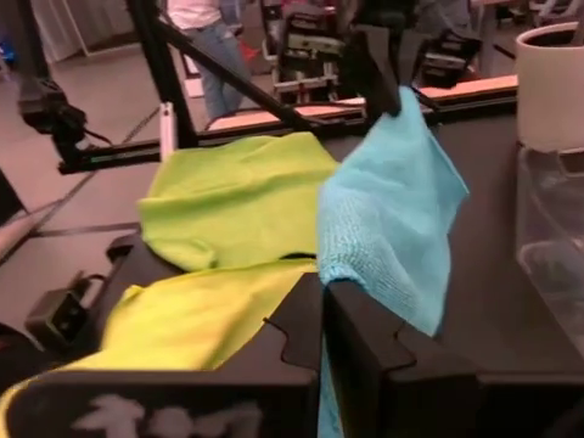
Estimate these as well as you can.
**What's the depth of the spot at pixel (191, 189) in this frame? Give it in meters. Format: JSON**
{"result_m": 0.59}

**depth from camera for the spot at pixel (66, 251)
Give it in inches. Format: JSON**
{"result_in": 81}

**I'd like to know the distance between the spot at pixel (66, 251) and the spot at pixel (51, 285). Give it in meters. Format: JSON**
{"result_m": 0.27}

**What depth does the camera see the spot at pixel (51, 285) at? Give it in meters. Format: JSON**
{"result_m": 1.82}

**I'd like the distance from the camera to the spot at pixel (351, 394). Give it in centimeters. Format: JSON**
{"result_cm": 8}

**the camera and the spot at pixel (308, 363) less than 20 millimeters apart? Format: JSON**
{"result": false}

